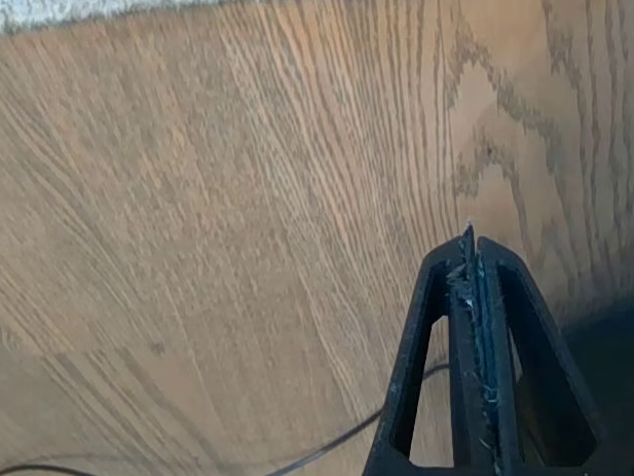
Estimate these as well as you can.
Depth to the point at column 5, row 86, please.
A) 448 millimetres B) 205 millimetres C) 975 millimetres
A
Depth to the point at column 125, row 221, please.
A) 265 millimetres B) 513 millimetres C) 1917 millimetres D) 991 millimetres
B
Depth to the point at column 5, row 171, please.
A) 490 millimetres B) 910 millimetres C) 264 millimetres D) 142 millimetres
A
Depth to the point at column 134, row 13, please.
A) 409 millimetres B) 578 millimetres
A
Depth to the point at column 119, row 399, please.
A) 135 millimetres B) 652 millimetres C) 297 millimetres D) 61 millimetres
B
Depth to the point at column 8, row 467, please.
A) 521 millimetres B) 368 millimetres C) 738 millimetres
C
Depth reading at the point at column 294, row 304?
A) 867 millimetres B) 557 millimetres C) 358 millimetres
B
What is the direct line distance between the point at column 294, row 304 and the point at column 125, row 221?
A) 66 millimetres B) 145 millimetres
B
